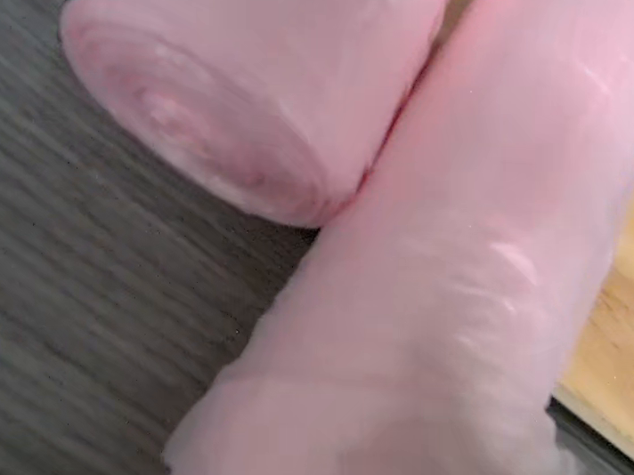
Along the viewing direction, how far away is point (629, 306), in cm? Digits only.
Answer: 16.4
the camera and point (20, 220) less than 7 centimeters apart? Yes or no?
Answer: no
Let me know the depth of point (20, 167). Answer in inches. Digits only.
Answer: 4.5
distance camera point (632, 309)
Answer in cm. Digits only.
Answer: 16.5
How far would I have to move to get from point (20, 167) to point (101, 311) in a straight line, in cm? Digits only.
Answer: 2.9
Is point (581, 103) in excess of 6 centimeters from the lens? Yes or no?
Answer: yes
